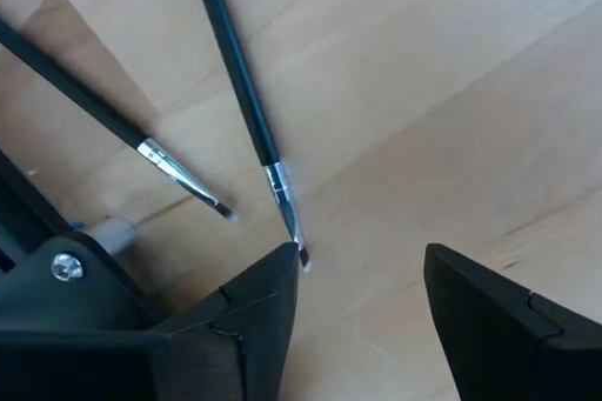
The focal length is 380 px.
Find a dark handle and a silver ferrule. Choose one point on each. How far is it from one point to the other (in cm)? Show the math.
Dark handle: pixel (38, 60), depth ~ 11.9 cm
Silver ferrule: pixel (273, 171), depth ~ 12.4 cm
Gap across the image ~ 8.1 cm
Depth gap = 12.4 - 11.9 = 0.5 cm
Straight-line distance = sqrt(gap across the image**2 + depth gap**2) = sqrt(8.1**2 + 0.5**2) = 8.1 cm
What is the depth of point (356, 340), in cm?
14.3
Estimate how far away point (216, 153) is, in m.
0.125
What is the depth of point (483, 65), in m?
0.106
